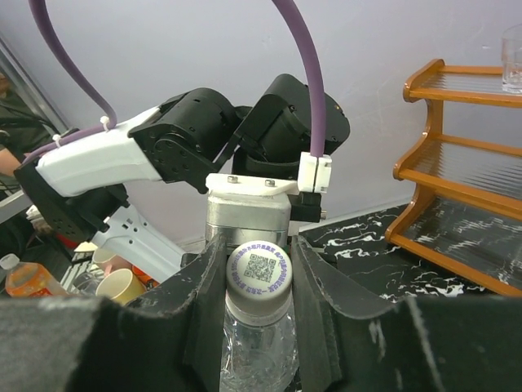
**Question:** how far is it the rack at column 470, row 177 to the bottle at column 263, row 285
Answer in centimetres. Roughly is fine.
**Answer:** It's about 53 centimetres.

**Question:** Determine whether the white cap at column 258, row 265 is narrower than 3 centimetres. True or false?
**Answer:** true

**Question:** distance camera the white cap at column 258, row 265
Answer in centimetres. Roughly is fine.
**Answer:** I'd estimate 13 centimetres.

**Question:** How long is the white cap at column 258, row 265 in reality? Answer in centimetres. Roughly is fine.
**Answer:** I make the white cap at column 258, row 265 about 3 centimetres.

